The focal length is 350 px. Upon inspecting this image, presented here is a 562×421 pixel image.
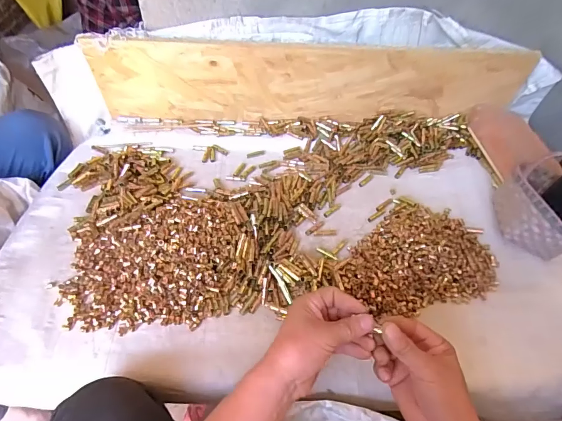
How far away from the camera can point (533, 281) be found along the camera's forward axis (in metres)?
0.556

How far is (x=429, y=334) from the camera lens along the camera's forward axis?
0.412m

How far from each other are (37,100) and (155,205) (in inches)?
26.13

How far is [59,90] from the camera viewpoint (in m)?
0.782

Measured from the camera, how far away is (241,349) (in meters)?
0.493

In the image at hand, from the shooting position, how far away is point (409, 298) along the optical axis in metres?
0.537

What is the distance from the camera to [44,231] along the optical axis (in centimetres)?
63.9

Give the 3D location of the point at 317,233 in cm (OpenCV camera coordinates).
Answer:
(6.6, 4.2, 63.3)

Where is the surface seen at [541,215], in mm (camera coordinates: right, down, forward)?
(391, 7, 530)

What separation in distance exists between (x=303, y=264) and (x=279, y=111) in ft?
1.315

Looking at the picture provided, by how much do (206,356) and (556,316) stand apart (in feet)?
1.677

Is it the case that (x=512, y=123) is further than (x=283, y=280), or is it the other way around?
(x=512, y=123)

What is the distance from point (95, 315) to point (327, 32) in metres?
0.648

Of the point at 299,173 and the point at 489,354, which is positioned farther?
the point at 299,173

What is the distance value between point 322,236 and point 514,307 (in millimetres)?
310

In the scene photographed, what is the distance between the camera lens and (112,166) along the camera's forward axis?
711mm

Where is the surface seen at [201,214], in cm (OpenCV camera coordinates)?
(-13.5, 0.7, 60.0)

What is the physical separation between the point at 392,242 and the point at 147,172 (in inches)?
19.39

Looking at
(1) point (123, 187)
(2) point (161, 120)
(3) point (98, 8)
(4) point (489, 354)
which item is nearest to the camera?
(4) point (489, 354)

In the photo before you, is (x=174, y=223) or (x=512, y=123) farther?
(x=512, y=123)

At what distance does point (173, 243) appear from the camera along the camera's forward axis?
0.570m

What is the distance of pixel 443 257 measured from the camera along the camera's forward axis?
0.561 m

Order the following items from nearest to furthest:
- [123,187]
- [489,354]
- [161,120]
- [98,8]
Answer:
[489,354]
[123,187]
[161,120]
[98,8]
